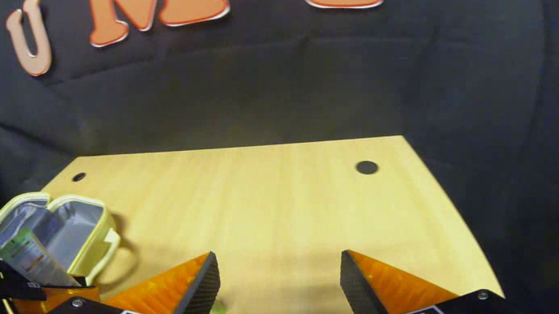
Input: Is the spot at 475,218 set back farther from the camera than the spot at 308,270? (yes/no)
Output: Yes
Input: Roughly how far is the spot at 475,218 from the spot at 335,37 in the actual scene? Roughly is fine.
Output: 84 centimeters
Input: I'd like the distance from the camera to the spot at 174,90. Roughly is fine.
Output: 60 centimeters
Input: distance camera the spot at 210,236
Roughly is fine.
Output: 45 centimeters
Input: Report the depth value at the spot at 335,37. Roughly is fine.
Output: 50 centimeters
